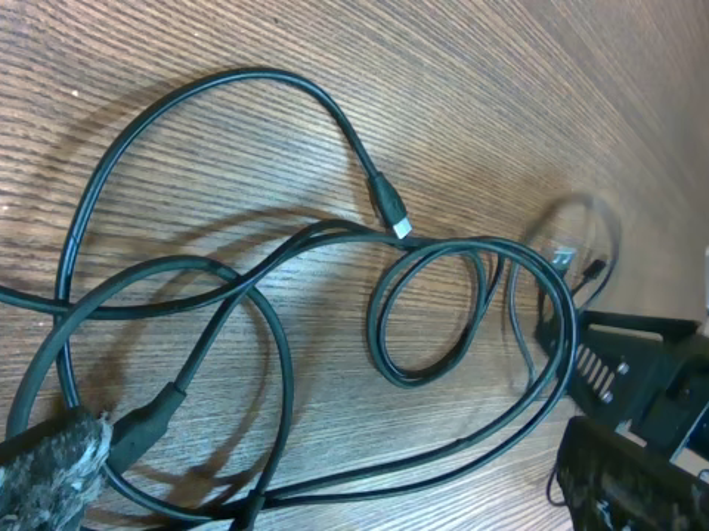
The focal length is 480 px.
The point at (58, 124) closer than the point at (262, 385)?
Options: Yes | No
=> Yes
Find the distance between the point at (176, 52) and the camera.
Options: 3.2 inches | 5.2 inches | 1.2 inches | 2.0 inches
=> 5.2 inches
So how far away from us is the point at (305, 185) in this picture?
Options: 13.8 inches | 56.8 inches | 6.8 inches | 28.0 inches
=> 6.8 inches
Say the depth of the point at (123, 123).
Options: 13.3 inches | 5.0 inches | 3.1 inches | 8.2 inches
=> 5.0 inches
